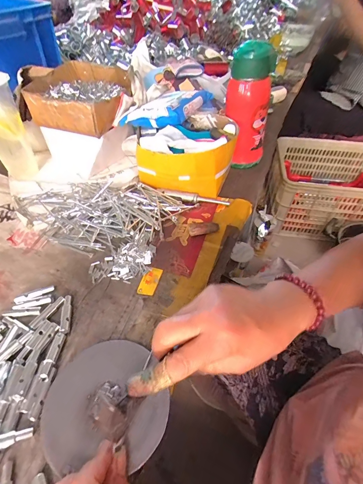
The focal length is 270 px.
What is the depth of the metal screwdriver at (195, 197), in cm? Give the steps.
Opposite edges: (162, 192), (231, 203)
Physical size across the view ≈ 12.6 cm
Apparent size = √((231 - 162)² + (203 - 192)²) = 70 px
Depth = focal length · physical size / apparent size = 270 · 12.6 / 70 = 48.6 cm
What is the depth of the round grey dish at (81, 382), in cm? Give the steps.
Opposite edges: (127, 340), (128, 474)
Physical size across the view ≈ 14.0 cm
Apparent size = √((128 - 127)² + (474 - 340)²) = 134 px
Depth = focal length · physical size / apparent size = 270 · 14.0 / 134 = 28.2 cm
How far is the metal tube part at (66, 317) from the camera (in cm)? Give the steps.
Opposite edges: (68, 295), (64, 334)
Physical size across the view ≈ 5.1 cm
Apparent size = √((68 - 64)² + (334 - 295)²) = 39 px
Depth = focal length · physical size / apparent size = 270 · 5.1 / 39 = 35.3 cm
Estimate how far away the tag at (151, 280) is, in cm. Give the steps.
Opposite edges: (155, 268), (143, 296)
Physical size across the view ≈ 4.3 cm
Apparent size = √((155 - 143)² + (296 - 268)²) = 30 px
Depth = focal length · physical size / apparent size = 270 · 4.3 / 30 = 38.7 cm
